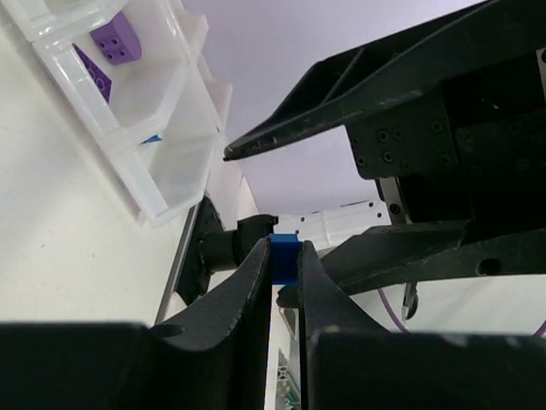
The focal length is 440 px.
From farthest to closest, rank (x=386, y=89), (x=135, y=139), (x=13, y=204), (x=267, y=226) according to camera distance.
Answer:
(x=267, y=226) > (x=135, y=139) > (x=13, y=204) > (x=386, y=89)

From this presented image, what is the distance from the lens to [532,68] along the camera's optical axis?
0.150 m

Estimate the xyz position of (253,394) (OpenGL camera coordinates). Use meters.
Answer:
(-0.003, -0.027, -0.063)

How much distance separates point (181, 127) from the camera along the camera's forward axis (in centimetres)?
64.7

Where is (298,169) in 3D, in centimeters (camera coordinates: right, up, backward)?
(5.6, 7.7, -94.9)

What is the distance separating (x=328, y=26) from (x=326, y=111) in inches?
25.20

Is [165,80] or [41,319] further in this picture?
[165,80]

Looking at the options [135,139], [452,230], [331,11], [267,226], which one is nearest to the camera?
[452,230]

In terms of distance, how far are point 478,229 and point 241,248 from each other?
20.81 inches

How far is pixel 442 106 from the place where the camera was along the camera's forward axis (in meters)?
0.171

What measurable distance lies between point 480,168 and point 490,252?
0.116 ft

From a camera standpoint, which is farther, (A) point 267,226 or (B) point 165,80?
(A) point 267,226

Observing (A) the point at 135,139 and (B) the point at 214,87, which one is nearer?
(A) the point at 135,139

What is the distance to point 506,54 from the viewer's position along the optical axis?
0.137m

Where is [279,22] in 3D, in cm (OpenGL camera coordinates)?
(1.1, 30.4, -72.5)

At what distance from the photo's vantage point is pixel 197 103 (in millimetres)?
617

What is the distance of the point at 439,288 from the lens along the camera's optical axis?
3.848 ft

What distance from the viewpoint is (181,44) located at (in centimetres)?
56.2

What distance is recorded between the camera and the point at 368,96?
146mm

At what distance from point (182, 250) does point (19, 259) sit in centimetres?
29.1

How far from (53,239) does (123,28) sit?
0.861 feet

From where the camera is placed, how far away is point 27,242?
386 mm

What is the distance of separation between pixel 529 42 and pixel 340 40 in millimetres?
648
